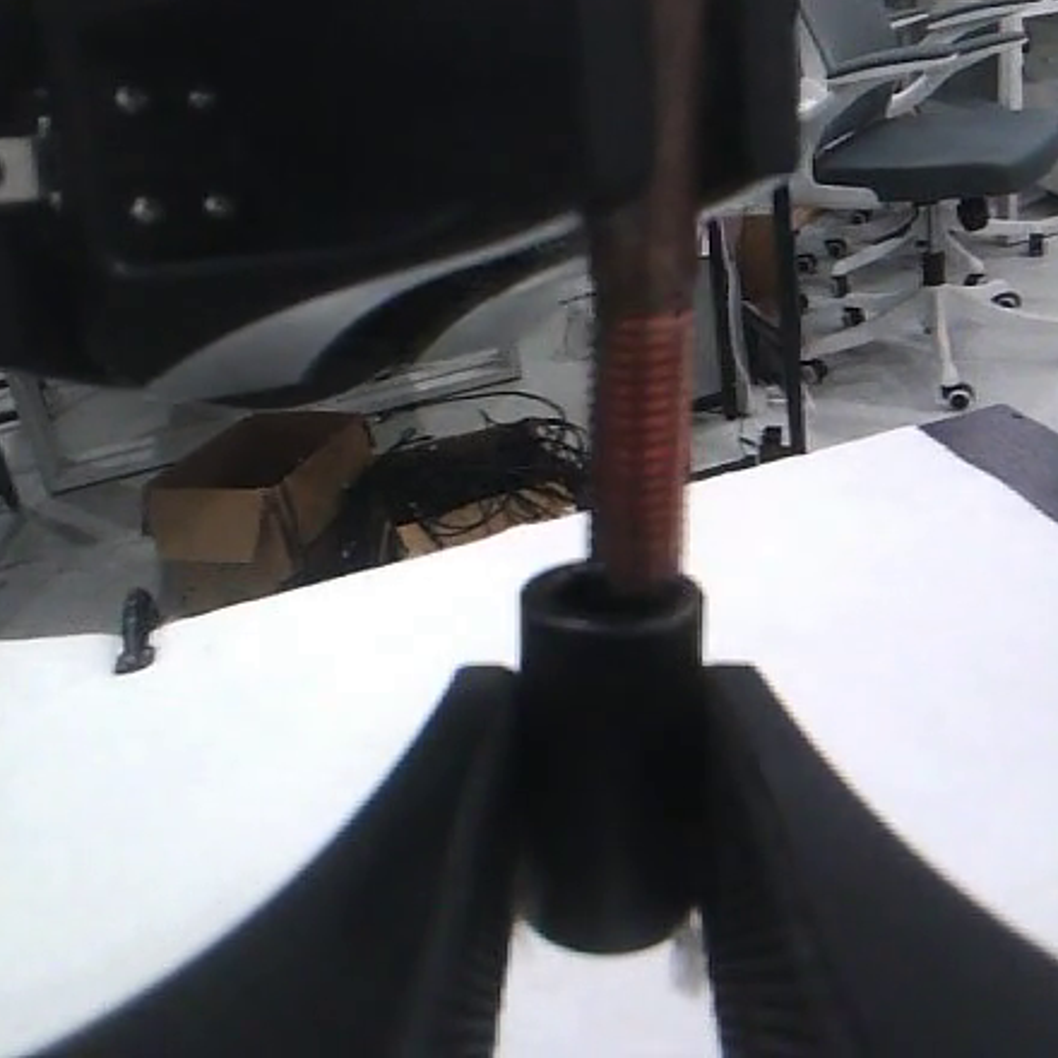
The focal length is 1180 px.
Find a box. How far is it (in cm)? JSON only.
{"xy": [239, 510], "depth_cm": 200.8}
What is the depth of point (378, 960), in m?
0.07
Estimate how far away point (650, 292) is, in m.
0.10
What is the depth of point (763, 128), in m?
0.10
